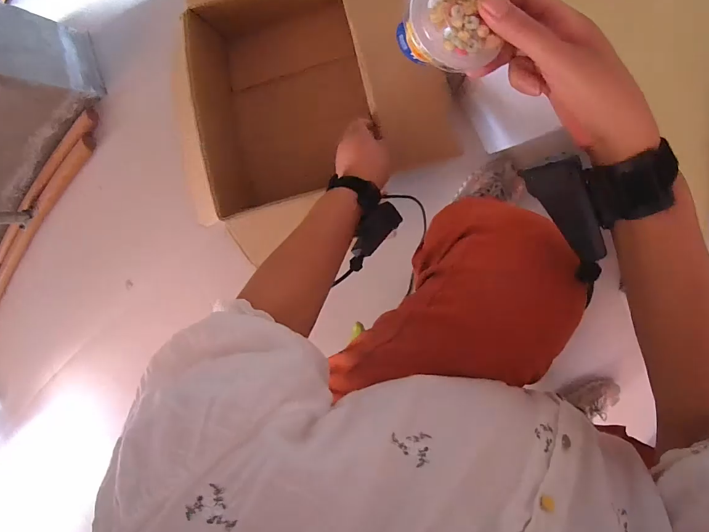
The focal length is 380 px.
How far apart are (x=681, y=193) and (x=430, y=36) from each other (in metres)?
0.184

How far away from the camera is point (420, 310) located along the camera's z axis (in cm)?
29.0

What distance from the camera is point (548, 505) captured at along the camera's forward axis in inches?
6.96

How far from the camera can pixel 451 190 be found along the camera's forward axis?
71.4 centimetres

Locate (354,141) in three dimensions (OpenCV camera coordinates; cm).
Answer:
(-0.3, -16.0, 47.0)

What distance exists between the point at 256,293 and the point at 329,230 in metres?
0.110

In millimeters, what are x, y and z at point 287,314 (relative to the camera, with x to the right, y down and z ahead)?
(-60, 43, 334)

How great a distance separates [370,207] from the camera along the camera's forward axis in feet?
1.418

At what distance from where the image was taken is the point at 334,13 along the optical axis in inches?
18.94

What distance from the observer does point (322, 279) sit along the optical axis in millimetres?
390

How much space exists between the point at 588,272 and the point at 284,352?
0.218 m

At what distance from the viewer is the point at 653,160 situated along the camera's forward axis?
154 mm

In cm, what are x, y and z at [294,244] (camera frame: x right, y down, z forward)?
(-6.3, -2.2, 39.1)

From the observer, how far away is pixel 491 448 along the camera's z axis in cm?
19.9

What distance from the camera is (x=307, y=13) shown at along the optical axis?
471 millimetres
